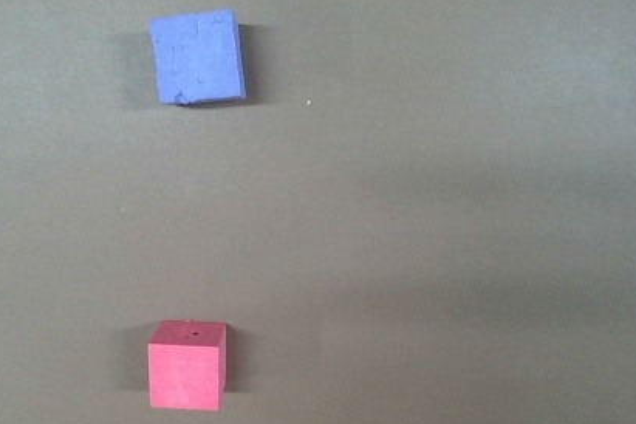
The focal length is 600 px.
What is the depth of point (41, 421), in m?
0.589
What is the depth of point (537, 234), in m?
0.520
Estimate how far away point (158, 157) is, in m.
0.511
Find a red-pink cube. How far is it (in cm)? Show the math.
Location: (186, 347)
Edges: (187, 321), (187, 409)
Span in the image = 409 - 321 = 88 px
Physical span ~ 7.9 cm
Distance from the camera = focal length * physical span / span in the image = 600 * 7.9 / 88 = 53.9 cm
